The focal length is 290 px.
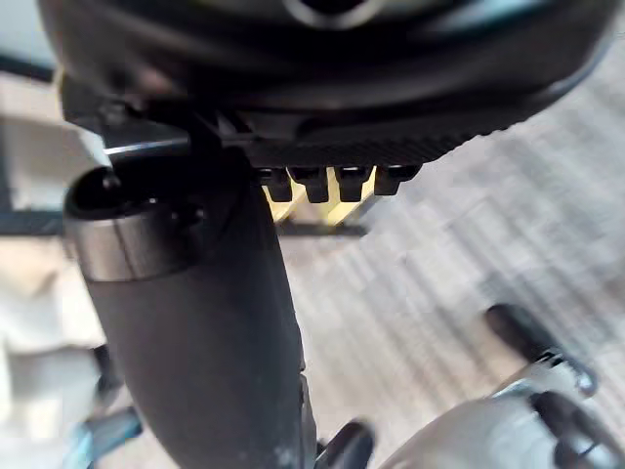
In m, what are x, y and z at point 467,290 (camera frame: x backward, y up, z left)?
(-0.572, -0.102, -0.288)

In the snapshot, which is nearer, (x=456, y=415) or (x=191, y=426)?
(x=191, y=426)

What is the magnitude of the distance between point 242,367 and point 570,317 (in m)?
0.617

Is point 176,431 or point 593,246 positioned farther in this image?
point 593,246

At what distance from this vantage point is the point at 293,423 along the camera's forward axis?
0.080 m

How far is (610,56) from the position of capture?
0.448 meters

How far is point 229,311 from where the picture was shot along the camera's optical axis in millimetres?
60

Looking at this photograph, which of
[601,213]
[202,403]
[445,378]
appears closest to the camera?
[202,403]

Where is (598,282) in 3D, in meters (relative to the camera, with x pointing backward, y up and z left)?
(-0.467, -0.072, -0.449)

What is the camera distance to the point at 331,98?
0.161 ft

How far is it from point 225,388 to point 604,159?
63.7 centimetres

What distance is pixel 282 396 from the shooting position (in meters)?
0.075

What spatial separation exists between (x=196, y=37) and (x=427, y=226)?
0.621m

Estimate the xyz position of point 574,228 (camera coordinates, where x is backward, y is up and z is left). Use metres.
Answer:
(-0.483, 0.017, -0.422)

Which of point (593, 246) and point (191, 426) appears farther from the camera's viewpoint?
point (593, 246)

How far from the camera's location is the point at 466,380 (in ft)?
1.877

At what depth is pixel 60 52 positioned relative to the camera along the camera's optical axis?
0.133 feet

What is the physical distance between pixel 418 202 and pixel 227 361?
612mm

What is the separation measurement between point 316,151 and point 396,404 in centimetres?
72.1

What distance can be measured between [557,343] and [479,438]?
0.416 meters

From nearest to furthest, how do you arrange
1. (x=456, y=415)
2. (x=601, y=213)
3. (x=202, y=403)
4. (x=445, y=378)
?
(x=202, y=403) < (x=456, y=415) < (x=601, y=213) < (x=445, y=378)

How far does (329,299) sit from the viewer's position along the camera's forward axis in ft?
2.461

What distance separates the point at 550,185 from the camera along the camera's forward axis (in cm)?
50.0
